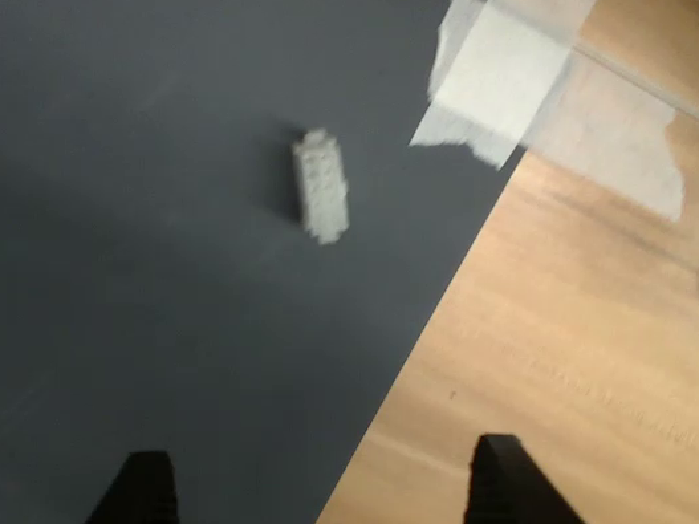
How much is the width of the white terminal at (322,183)?
-> 0.013 m
Roughly how long would you say the white terminal at (322,183) is?
a. 0.146 m b. 0.032 m c. 0.068 m
-> b.
